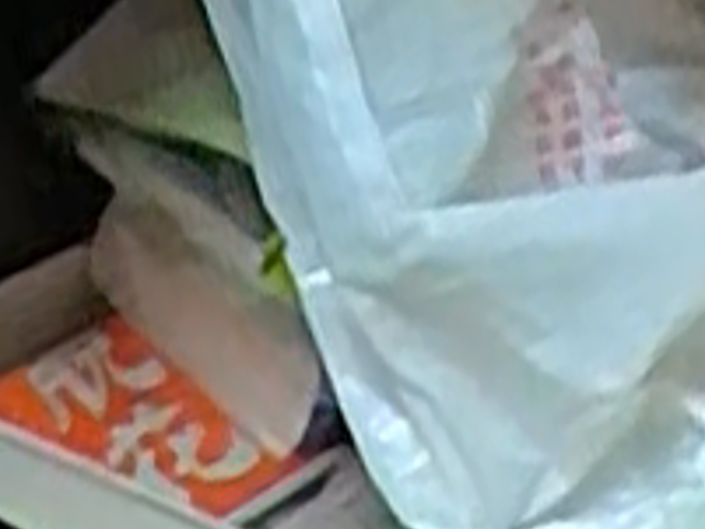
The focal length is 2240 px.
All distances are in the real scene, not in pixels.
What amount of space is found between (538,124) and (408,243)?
5.0 centimetres

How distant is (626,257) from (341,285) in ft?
0.17

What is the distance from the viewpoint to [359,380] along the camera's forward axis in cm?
42.5

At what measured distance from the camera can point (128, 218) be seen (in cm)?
63.1

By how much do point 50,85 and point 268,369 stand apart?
95 mm

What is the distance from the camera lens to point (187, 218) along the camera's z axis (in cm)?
60.9

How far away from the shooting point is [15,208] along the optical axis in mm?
636

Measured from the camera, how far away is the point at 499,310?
0.40 metres

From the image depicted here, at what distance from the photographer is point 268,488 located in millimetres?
624

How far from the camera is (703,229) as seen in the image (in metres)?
0.41

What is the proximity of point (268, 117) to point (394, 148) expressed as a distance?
0.127 ft

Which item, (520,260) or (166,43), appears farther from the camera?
(166,43)

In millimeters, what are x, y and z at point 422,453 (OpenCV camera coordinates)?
(13, 36, 425)

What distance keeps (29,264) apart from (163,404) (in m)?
0.06

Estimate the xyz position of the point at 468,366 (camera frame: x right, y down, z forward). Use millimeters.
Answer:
(21, 18, 406)

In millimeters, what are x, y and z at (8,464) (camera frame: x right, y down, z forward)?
(-91, 53, 593)

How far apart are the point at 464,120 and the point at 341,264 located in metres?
0.03

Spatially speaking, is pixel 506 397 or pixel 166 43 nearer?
pixel 506 397

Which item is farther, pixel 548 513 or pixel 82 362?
pixel 82 362

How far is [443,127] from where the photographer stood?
1.317ft

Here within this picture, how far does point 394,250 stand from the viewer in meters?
0.40
